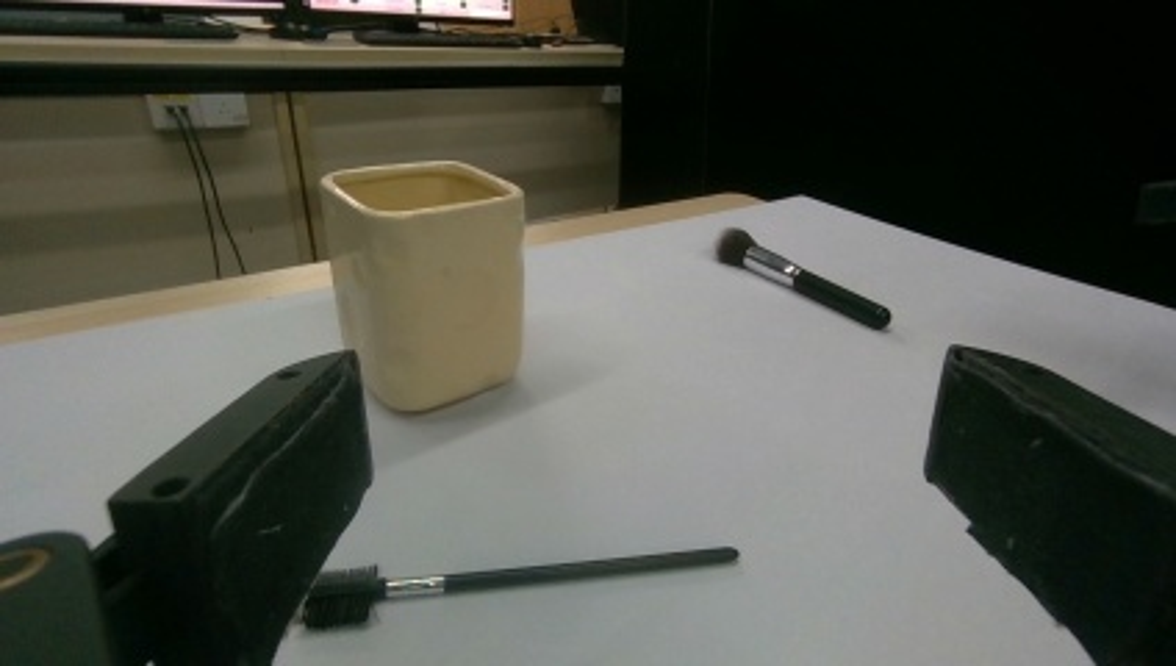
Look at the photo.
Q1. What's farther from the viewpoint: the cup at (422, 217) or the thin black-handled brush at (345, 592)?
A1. The cup.

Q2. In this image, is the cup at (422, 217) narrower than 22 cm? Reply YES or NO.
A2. YES.

